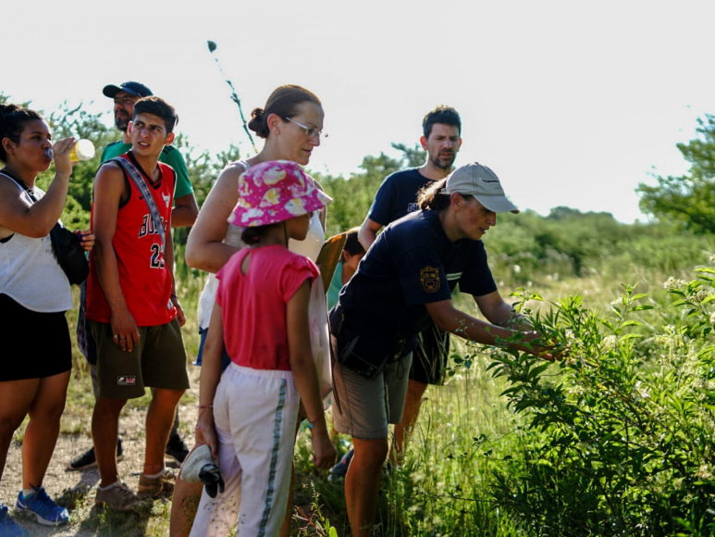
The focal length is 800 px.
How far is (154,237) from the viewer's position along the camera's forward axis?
4.45 metres

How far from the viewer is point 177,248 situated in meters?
12.0

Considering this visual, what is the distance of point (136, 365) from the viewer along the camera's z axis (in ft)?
14.4

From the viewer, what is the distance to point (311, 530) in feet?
13.7

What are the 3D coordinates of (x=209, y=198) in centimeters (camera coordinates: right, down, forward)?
(-63, -30, 342)

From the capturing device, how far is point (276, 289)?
2.86m

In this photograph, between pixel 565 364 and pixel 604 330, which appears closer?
pixel 565 364

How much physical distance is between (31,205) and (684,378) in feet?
10.2

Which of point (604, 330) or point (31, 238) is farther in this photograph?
point (604, 330)

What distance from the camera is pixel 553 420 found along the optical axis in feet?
9.20

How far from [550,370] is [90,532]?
4026 mm

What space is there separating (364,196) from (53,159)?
10.0m

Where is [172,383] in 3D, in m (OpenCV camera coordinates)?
(-1.06, 0.66, 4.63)

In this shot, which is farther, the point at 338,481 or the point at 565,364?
the point at 338,481

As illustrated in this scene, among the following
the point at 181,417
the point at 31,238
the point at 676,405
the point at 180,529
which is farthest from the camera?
the point at 181,417

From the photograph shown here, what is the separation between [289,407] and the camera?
2.94 meters

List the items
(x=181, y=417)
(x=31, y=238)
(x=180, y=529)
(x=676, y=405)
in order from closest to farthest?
(x=676, y=405) → (x=180, y=529) → (x=31, y=238) → (x=181, y=417)

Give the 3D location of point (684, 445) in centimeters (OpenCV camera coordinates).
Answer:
(113, 61, 273)

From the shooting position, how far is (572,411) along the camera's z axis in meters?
2.78

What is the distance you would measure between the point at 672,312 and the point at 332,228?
7298 mm

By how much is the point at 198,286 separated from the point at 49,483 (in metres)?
6.39

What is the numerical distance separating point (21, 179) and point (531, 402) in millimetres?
2890

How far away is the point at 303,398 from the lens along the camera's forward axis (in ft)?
9.49
